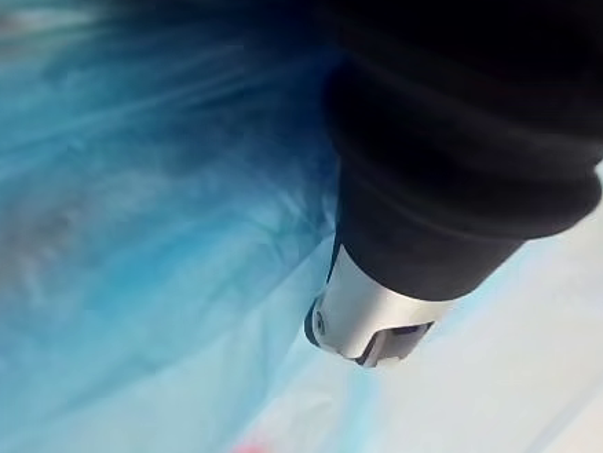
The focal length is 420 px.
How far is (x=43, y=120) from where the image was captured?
0.522ft

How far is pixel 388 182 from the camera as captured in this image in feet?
0.287

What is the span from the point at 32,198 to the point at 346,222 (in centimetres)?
11.0

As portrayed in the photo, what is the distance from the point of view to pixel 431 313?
0.389 ft

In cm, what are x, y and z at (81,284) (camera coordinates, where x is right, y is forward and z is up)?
(-6.8, 13.9, -1.8)

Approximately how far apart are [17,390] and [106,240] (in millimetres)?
65

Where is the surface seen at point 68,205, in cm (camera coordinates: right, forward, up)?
(-7.1, 13.5, 0.7)

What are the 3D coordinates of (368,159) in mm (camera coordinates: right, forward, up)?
(14, 87, 15)

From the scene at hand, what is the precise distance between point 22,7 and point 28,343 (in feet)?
0.313

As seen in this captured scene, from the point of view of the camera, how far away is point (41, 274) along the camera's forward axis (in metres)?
0.126

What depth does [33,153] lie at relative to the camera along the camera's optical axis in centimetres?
15.7

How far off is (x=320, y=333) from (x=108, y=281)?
0.075 m

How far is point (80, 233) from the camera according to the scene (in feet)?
0.439

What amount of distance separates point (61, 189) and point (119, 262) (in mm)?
29

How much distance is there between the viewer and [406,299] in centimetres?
11.0

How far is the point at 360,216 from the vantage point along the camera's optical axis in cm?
11.5

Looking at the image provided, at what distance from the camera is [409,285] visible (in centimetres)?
11.4

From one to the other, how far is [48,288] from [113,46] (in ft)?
0.254
